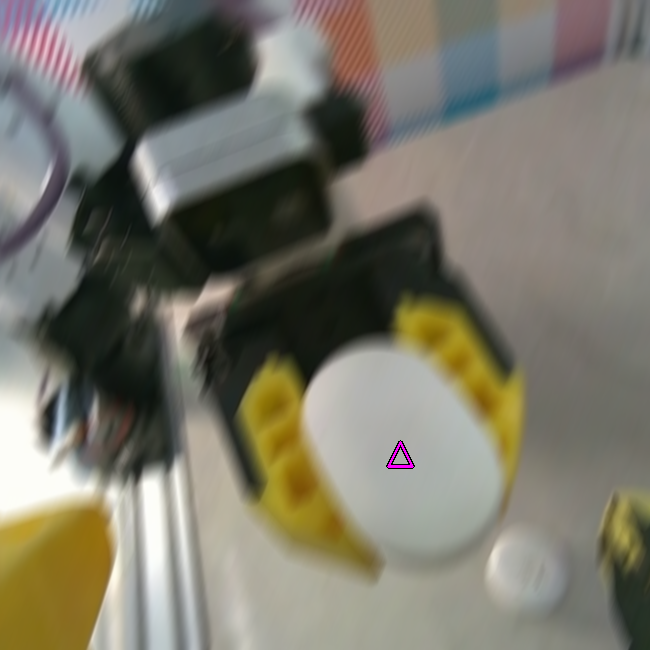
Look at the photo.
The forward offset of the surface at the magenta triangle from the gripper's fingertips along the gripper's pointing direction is 3.3 cm.
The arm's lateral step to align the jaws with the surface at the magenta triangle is 1.1 cm right.
